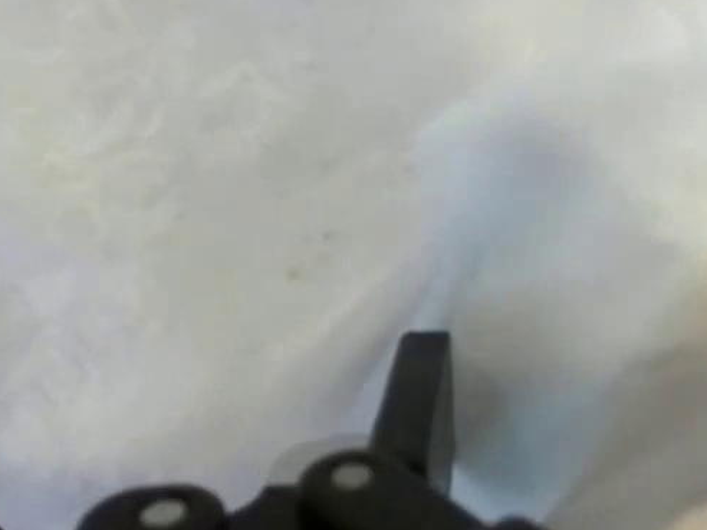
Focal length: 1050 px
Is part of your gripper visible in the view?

Yes, it is.

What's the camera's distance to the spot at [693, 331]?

It's roughly 150 millimetres from the lens.

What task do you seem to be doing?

Possibly handling soft, pale material

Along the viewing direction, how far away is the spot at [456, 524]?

Roughly 106 millimetres from the viewpoint.

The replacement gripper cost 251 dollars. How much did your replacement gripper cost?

251 dollars

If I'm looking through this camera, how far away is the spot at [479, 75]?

Close to 150 millimetres.

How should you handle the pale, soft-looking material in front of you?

Pinch a raised fold gently and lift slowly so it doesn't snag or tear.

